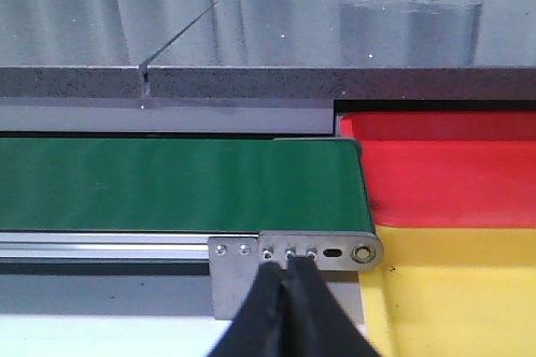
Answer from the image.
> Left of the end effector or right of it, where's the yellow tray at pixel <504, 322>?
The yellow tray at pixel <504, 322>? right.
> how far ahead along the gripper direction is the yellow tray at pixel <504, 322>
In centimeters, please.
Close to 20.1 centimeters.
